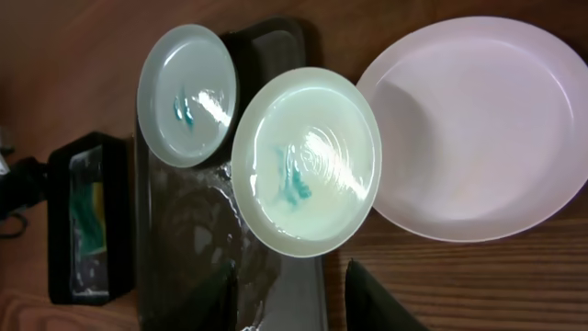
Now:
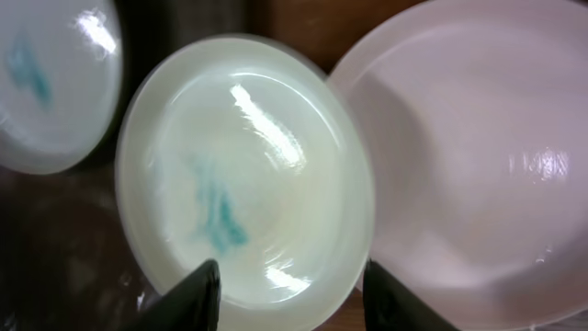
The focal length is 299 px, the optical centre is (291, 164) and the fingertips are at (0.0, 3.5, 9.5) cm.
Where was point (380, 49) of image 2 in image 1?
[389, 64]
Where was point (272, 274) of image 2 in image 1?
[327, 214]
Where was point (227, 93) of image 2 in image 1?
[297, 103]
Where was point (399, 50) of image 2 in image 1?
[402, 63]
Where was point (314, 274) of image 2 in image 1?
[355, 209]
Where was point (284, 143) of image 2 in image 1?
[331, 129]
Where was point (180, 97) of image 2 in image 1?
[268, 110]
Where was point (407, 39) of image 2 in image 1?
[406, 55]
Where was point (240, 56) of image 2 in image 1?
[304, 79]
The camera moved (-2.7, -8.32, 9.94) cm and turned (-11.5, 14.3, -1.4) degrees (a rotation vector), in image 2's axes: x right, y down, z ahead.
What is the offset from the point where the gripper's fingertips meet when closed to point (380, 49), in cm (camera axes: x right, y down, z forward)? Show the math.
In image 1: (389, 64)
Lens distortion: small
Without the rotation = (389, 64) rotated by (11.5, -14.3, 1.4) degrees = (319, 0)
Disparity in x = 319 − 380 = -61 px
Pixels from centre = 319 − 291 = 28 px
Depth = (focal length × move right − pixels from centre × move ahead) / disparity = (299 × (-2.7) − 28 × 9.94) / (-61) = (-807.3 − 278.32) / (-61) = -1085.62 / (-61) = 17.8 cm
Right of the camera = (x − centre x) × depth / focal length = (380 − 291) × 17.8 / 299 = 5.3 cm
Down from the camera = (y − centre y) × depth / focal length = (49 − 164) × 17.8 / 299 = -6.8 cm
Offset = (right, down, depth) − fingertips = (5.3, -6.8, 17.8) − (0.0, 3.5, 9.5) = (5.3, -10.3, 8.3) cm
Is that point where the fingertips would close? no
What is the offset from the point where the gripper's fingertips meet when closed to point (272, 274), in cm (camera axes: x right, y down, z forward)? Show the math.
In image 1: (327, 214)
Lens distortion: small
Without the rotation = (327, 214) rotated by (11.5, -14.3, 1.4) degrees = (251, 153)
Disparity in y = 153 − 274 = -121 px
Pixels from centre = 153 − 164 = -11 px
Depth = (focal length × move down − pixels from centre × move ahead) / disparity = (299 × (-8.32) − (-11) × 9.94) / (-121) = (-2487.68 − (-109.34)) / (-121) = -2378.34 / (-121) = 19.7 cm
Right of the camera = (x − centre x) × depth / focal length = (272 − 291) × 19.7 / 299 = -1.3 cm
Down from the camera = (y − centre y) × depth / focal length = (274 − 164) × 19.7 / 299 = 7.2 cm
Offset = (right, down, depth) − fingertips = (-1.3, 7.2, 19.7) − (0.0, 3.5, 9.5) = (-1.3, 3.7, 10.2) cm
Is that point where the fingertips would close? no
